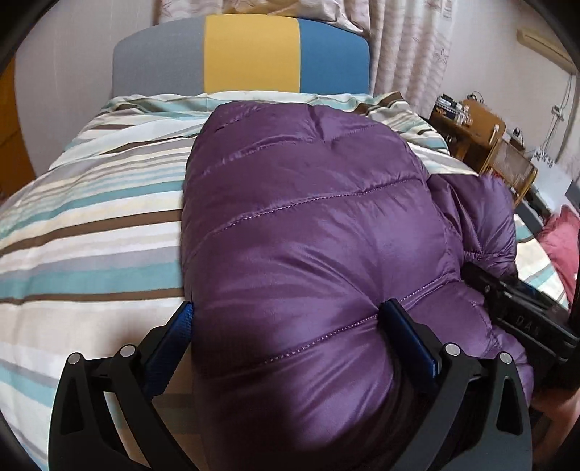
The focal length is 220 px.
Prompt: please estimate depth for point column 327, row 206
Response: 4.5 inches

Prompt: Next: depth of point column 137, row 108 minus depth of point column 194, row 264.
Response: 16.0 inches

Prompt: Depth to point column 258, row 318, please.
Response: 3.4 inches

